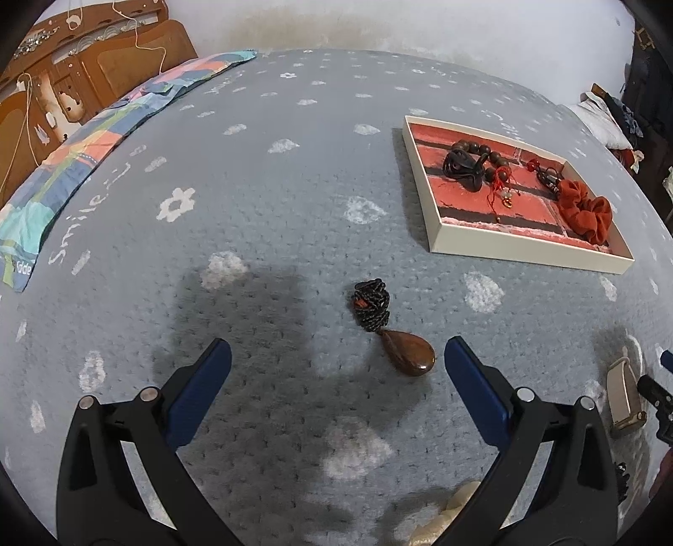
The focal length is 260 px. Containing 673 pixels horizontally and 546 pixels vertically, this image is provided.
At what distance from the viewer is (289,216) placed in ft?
0.771

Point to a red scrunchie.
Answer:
(587, 214)

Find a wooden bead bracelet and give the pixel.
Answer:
[484,158]

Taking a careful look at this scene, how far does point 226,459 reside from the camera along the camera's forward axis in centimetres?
11.1

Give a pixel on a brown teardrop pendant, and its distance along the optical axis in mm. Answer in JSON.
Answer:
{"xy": [410, 352], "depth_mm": 152}

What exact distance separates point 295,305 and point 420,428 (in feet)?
0.381

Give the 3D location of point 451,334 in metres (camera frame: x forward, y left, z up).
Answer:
(0.166, -0.081, -0.047)

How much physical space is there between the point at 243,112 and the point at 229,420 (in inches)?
19.56

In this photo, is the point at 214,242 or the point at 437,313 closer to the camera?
the point at 437,313

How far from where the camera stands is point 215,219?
0.231 meters

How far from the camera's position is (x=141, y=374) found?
0.449ft

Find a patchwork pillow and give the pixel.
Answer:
(63,168)

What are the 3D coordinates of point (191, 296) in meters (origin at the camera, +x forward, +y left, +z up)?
(0.180, 0.112, -0.022)

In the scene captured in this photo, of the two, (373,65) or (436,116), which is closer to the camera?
(436,116)

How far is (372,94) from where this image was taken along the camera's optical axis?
48.0 cm

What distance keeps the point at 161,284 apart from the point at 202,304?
0.167 ft

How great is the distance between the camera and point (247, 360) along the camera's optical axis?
0.152 metres

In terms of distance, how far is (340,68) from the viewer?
0.658 meters

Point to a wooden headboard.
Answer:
[84, 63]

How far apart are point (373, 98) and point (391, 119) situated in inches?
5.07

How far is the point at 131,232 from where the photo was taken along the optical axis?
0.223 metres

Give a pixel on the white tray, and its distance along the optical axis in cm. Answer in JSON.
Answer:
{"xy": [522, 252], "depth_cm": 19.4}

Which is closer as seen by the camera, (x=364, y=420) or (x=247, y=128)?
(x=364, y=420)
